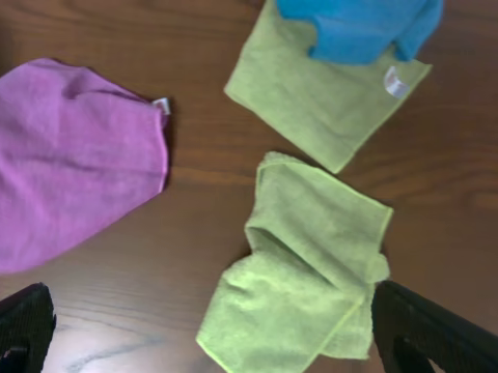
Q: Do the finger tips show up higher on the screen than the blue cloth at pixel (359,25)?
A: No.
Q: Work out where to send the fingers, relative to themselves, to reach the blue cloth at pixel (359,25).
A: 168mm to the right, 79mm up and 345mm forward to reach the blue cloth.
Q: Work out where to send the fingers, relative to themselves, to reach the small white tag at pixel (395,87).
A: 225mm to the right, 10mm up and 347mm forward to reach the small white tag at pixel (395,87).
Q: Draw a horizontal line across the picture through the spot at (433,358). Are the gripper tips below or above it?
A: The gripper tips appear above the spot at (433,358) in the picture.
